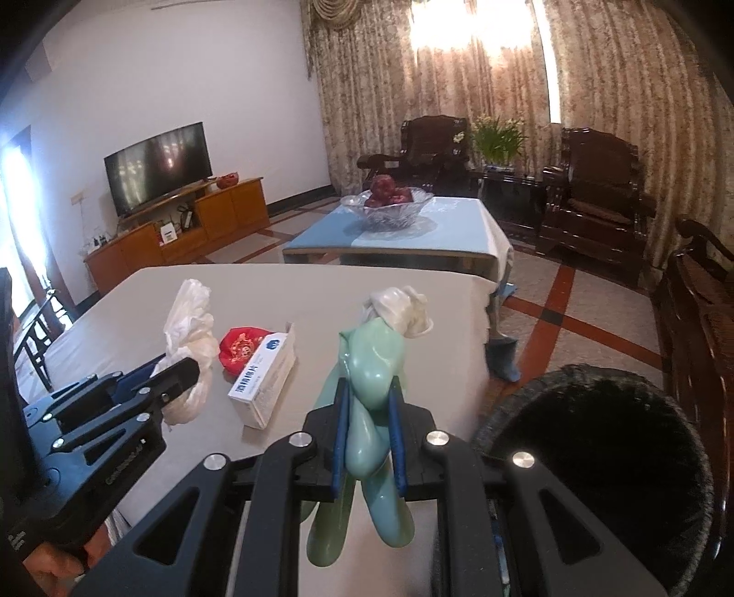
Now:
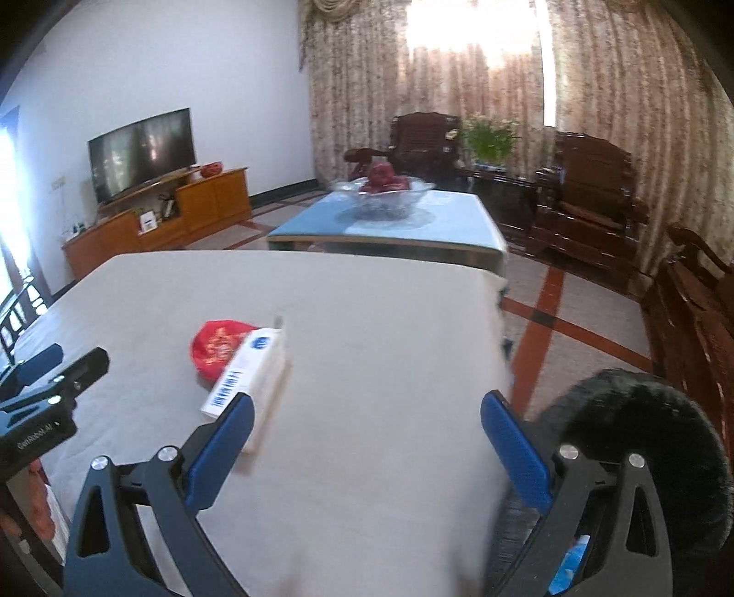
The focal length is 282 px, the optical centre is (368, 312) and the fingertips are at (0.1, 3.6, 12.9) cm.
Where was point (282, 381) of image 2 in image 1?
[291, 375]
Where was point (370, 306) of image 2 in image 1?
[368, 312]
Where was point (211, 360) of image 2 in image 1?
[234, 359]
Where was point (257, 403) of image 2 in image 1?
[270, 391]
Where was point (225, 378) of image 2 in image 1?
[244, 371]
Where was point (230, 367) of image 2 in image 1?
[249, 363]
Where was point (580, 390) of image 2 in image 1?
[538, 382]
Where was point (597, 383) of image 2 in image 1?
[557, 376]
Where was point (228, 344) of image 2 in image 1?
[248, 346]
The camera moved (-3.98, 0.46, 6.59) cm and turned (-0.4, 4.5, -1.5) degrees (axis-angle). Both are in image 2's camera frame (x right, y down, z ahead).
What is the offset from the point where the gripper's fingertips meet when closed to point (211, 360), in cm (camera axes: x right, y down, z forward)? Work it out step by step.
Match in image 1: (234, 359)
Lens distortion: too large to triangulate
Depth ≈ 27.3 cm
Right of the camera ≈ -17.3 cm
Down from the camera ≈ 5.3 cm
From the fingertips = (right, down, depth) − fingertips = (-17.3, 5.3, 27.3) − (0.1, 3.6, 12.9) = (-17.4, 1.7, 14.4) cm
Between the fingers? no
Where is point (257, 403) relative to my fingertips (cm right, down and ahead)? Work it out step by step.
Match in image 1: (270, 391)
Lens distortion: too large to triangulate
Depth ≈ 22.4 cm
Right of the camera ≈ -9.7 cm
Down from the camera ≈ 7.9 cm
From the fingertips = (right, down, depth) − fingertips = (-9.7, 7.9, 22.4) − (0.1, 3.6, 12.9) = (-9.8, 4.3, 9.5) cm
Between the fingers? no
